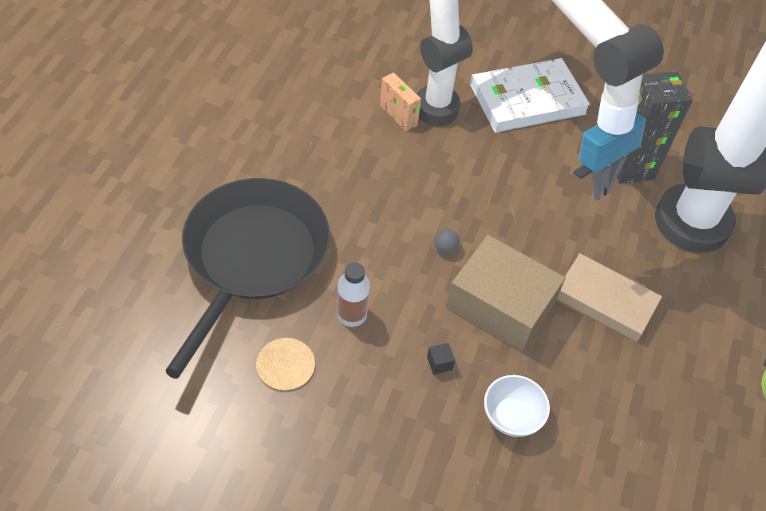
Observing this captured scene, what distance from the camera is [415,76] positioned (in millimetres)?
1774

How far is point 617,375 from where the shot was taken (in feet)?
4.654

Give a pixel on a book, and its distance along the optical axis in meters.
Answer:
[528,95], 1.725 meters

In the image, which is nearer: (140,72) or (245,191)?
(245,191)

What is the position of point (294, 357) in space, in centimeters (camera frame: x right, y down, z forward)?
(-13.7, 15.7, 139.6)

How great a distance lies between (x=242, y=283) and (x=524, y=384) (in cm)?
47.7

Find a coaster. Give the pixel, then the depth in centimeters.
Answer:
(285, 364), 138.8 centimeters

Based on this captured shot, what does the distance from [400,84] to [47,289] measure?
2.330 ft

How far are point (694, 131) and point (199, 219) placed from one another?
2.713 feet

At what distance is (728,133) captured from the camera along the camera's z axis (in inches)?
54.51

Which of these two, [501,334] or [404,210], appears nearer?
[501,334]

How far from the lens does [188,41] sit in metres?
1.790

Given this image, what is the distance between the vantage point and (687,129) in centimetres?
173.8

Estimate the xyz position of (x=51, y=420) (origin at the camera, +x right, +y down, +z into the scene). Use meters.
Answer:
(-0.483, 0.240, 1.315)

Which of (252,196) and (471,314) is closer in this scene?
(471,314)

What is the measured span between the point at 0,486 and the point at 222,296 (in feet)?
1.341

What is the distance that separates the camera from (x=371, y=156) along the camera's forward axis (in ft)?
5.402

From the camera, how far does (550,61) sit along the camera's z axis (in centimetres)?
178.4

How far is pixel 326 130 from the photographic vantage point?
1677 mm
